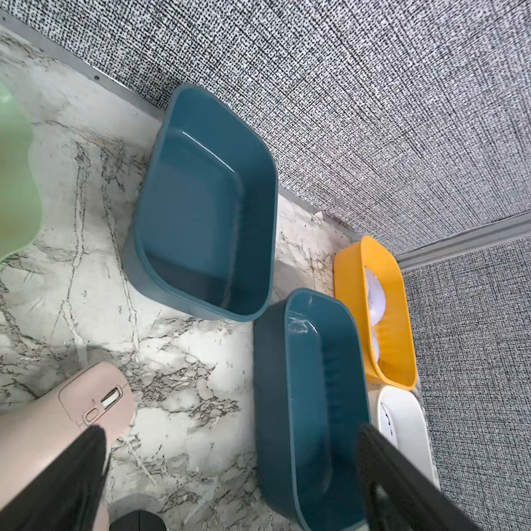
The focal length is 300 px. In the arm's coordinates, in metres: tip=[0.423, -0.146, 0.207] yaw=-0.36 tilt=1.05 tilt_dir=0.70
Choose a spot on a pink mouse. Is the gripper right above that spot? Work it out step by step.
Pink mouse: at (28, 436)
Going straight down, the gripper lands at: (77, 419)
Error right in the image ≈ -0.027 m
Error up in the image ≈ -0.008 m
Image right, in the arm's axes = (cos(yaw), sin(yaw)) = (cos(-0.36), sin(-0.36)) = (0.936, -0.352)
Image up, in the arm's axes = (-sin(yaw), cos(yaw)) = (0.352, 0.936)
Move = error right × image right + error up × image up = -0.027 × (0.936, -0.352) + (-0.008) × (0.352, 0.936) = (-0.028, 0.002) m
Goal = tip + move = (0.423, -0.146) + (-0.028, 0.002) = (0.395, -0.144) m
Distance to move = √((-0.028)² + 0.002²) = 0.028 m
Lined up (within 0.02 m)? 0.028 ≥ 0.02, so no
